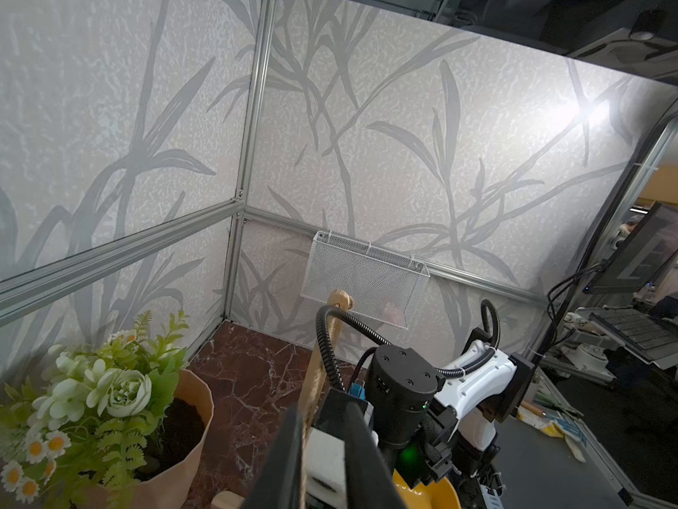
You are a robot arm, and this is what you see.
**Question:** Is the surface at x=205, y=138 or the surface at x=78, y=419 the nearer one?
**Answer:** surface at x=78, y=419

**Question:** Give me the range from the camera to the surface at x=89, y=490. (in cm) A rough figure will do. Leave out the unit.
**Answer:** 33

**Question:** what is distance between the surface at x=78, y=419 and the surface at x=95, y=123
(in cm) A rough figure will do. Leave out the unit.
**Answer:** 35

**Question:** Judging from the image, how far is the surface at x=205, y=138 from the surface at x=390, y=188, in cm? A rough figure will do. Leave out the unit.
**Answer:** 52

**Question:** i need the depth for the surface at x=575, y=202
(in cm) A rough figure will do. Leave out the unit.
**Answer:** 83

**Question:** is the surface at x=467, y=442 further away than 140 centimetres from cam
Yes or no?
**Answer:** no

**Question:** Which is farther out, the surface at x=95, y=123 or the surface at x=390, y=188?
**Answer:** surface at x=390, y=188

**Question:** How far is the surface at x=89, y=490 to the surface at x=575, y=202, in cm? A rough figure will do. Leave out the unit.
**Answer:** 116

